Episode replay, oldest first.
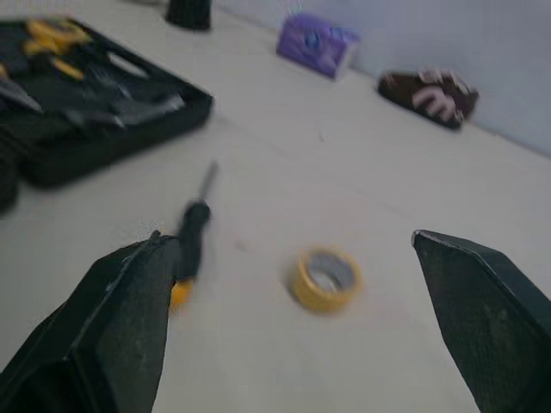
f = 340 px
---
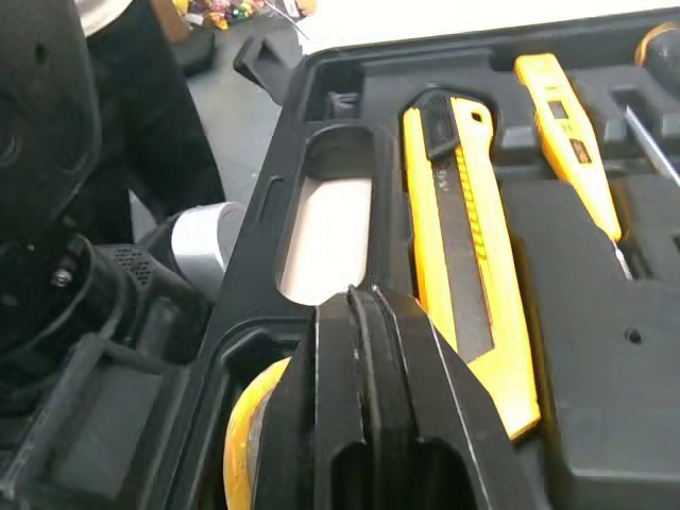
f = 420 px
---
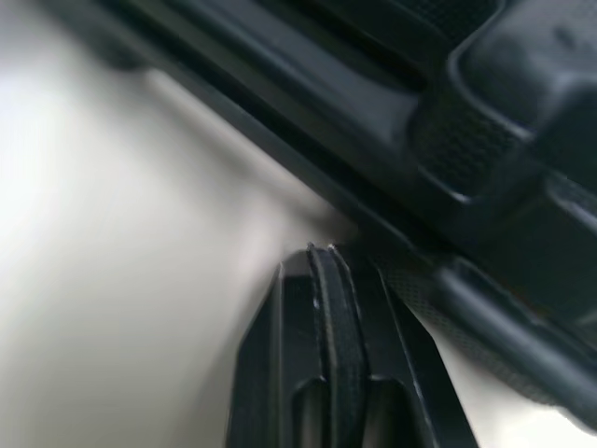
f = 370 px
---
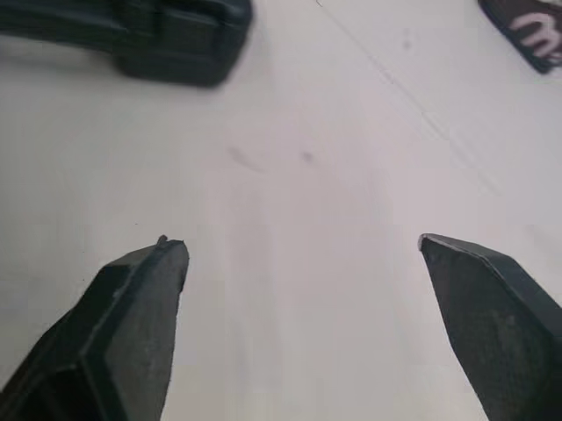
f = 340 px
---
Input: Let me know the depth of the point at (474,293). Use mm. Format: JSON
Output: {"answer_mm": 74}
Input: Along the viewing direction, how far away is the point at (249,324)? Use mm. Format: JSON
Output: {"answer_mm": 155}
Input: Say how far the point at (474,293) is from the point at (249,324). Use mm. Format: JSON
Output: {"answer_mm": 104}
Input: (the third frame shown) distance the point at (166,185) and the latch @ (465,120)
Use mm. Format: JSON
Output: {"answer_mm": 76}
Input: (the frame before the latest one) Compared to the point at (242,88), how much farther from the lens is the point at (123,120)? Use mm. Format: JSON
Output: {"answer_mm": 29}
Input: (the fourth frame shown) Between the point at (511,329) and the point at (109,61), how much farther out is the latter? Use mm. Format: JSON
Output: {"answer_mm": 117}
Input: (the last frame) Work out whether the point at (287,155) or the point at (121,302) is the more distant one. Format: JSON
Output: {"answer": "point at (287,155)"}
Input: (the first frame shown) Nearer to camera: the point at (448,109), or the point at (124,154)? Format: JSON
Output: {"answer": "point at (124,154)"}
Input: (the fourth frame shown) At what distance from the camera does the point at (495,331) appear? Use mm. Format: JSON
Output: {"answer_mm": 67}
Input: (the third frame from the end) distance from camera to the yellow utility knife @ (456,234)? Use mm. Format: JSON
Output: {"answer_mm": 125}
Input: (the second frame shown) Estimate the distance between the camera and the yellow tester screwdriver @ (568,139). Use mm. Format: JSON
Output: {"answer_mm": 143}
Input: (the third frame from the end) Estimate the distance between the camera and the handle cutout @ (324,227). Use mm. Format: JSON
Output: {"answer_mm": 143}
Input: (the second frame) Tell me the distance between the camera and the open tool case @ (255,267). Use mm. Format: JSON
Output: {"answer_mm": 117}
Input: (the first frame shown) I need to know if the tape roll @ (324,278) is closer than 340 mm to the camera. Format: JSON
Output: {"answer": true}
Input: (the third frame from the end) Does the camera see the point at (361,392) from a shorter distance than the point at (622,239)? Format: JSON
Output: {"answer": true}
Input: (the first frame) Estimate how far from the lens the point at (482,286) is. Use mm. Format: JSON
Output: {"answer_mm": 69}
